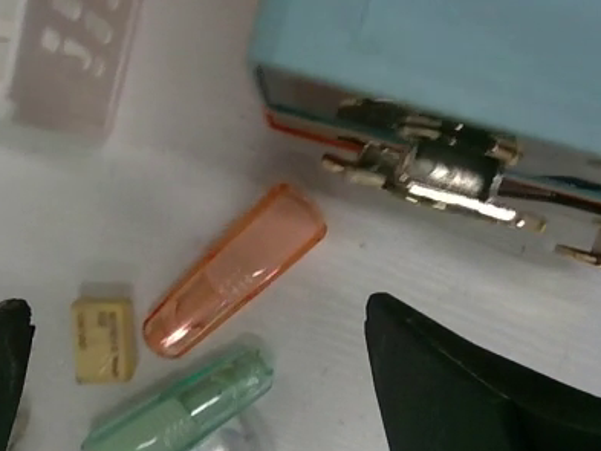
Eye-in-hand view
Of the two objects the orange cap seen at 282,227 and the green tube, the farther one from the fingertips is the green tube.
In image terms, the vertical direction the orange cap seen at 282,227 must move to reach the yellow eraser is down.
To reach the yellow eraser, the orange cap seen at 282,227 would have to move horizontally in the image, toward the left.
